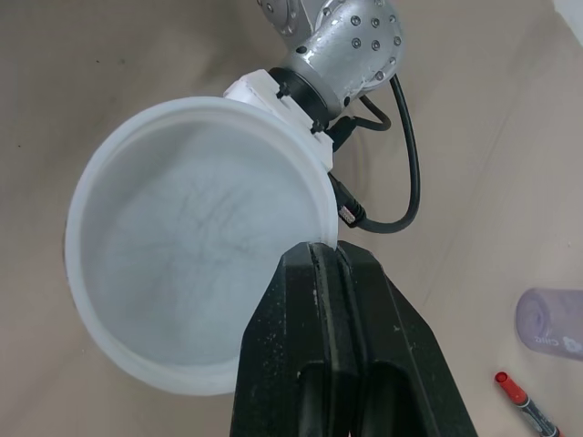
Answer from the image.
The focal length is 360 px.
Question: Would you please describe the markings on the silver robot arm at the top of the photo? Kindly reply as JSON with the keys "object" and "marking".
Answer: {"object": "silver robot arm", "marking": "small round dark screws or bolts"}

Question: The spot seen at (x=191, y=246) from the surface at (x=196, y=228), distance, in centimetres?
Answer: 0.6

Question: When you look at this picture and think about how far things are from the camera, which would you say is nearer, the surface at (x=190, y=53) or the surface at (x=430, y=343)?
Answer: surface at (x=430, y=343)

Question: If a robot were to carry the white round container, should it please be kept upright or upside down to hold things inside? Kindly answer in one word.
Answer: Upright

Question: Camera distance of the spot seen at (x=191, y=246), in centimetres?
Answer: 11.2

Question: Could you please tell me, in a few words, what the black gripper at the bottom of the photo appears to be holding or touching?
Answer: The white bowl's rim

